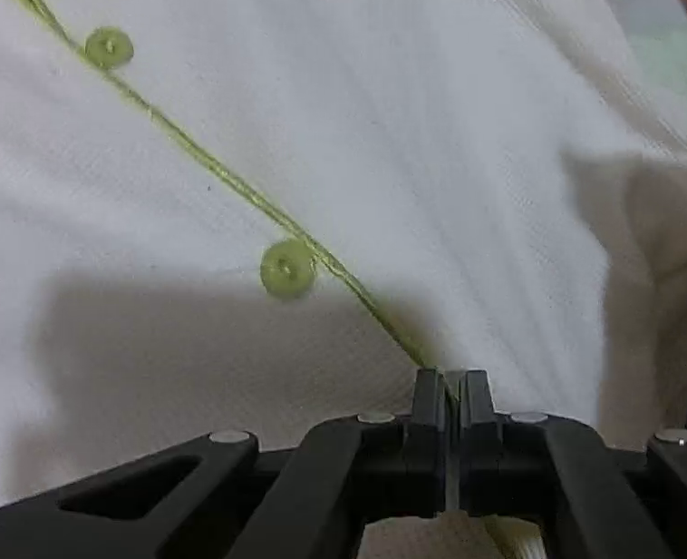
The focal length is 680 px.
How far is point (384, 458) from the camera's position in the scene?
0.11 m

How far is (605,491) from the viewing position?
0.254 feet

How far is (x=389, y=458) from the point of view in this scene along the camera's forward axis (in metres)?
0.11

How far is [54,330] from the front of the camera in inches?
7.19

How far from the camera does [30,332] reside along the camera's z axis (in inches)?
7.14

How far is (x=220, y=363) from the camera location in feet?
0.61

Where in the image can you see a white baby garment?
(223, 105)

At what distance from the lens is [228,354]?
188 millimetres
